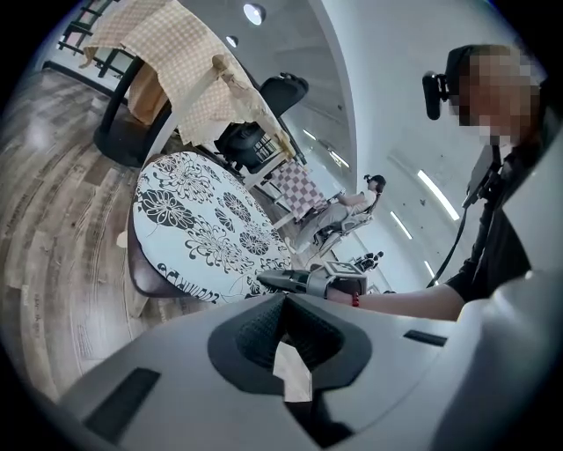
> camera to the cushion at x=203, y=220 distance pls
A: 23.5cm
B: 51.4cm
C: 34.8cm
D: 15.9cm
A
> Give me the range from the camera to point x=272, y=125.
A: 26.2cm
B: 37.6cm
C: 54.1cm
B
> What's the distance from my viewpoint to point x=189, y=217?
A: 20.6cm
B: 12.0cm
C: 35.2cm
A
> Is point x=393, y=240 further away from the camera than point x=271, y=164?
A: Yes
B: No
A
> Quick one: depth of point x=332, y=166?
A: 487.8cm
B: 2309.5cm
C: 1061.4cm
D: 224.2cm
A
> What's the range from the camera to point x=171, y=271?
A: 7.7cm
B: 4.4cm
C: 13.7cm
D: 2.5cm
C
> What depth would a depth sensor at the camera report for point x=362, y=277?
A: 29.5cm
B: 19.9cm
B
